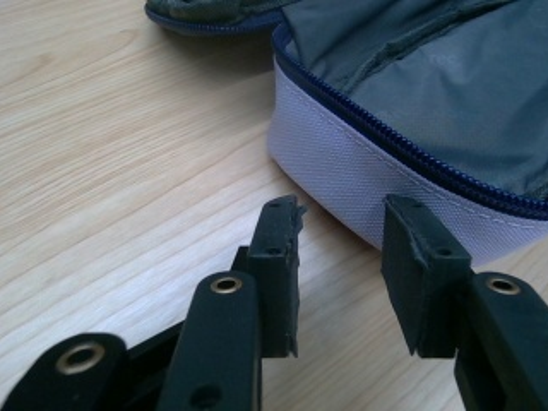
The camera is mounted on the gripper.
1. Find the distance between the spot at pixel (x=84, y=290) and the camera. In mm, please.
Roughly 123 mm from the viewpoint.
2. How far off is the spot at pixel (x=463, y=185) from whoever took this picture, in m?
Roughly 0.081 m from the viewpoint.
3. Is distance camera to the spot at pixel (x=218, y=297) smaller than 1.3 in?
no
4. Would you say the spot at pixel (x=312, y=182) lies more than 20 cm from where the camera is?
no
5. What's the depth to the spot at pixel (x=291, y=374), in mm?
It's 108 mm away.
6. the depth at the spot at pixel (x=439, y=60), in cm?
Roughly 16.5 cm.
